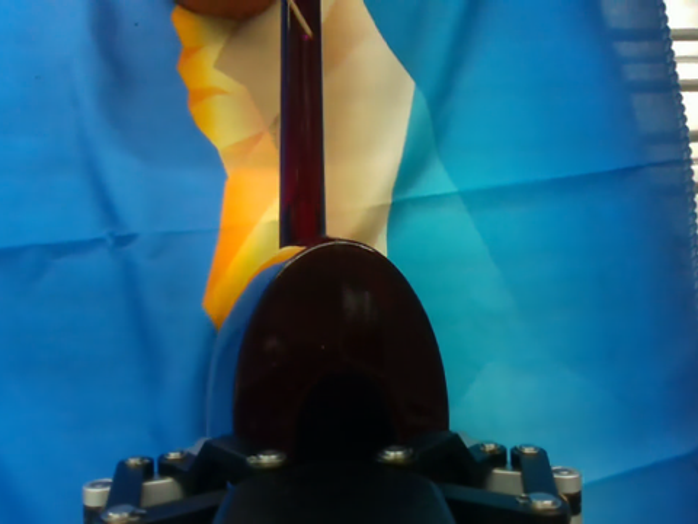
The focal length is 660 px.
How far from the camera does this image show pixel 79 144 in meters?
0.40

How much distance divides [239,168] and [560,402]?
0.28 meters

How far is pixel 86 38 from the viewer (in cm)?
40.2

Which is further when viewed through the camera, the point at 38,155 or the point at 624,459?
the point at 624,459

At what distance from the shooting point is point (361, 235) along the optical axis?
43.1cm

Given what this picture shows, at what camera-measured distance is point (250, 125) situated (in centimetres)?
42.3

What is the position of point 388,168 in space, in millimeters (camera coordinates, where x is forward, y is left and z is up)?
(437, -27, 63)

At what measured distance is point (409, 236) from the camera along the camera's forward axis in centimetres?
44.5

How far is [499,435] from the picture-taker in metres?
0.46

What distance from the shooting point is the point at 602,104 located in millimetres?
481

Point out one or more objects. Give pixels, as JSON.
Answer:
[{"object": "can", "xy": [338, 342]}]

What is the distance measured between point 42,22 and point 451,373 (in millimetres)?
342

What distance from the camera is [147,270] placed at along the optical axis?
0.40 meters

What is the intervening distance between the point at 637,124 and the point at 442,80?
154 millimetres

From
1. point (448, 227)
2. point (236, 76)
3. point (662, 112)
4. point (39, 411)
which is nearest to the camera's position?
point (39, 411)

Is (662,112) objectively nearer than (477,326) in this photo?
No

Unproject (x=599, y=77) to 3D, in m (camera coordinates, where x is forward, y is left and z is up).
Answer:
(0.481, -0.183, 0.134)
